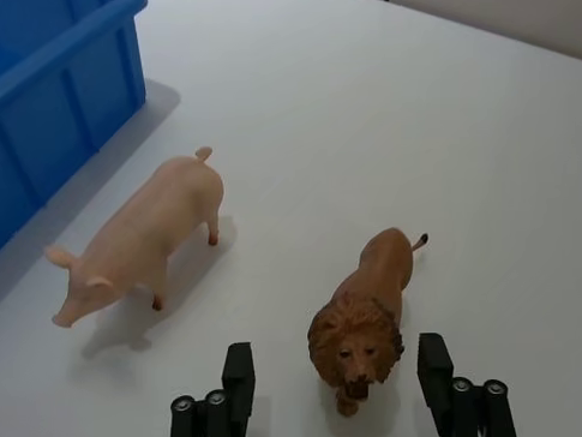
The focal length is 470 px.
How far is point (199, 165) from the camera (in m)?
0.214
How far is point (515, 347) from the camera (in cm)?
22.6
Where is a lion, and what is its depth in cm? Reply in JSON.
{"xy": [375, 289], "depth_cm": 17.5}
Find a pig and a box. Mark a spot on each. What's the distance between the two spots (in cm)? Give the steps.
Pig: pixel (145, 241), depth ≈ 18.8 cm
Box: pixel (61, 48), depth ≈ 22.0 cm
Offset in the image plane ≈ 10.4 cm
Depth offset = 22.0 - 18.8 = 3.2 cm
Distance = √(offset in the image plane² + depth offset²) = √(10.4² + 3.2²) = 10.9 cm
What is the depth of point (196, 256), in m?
0.239
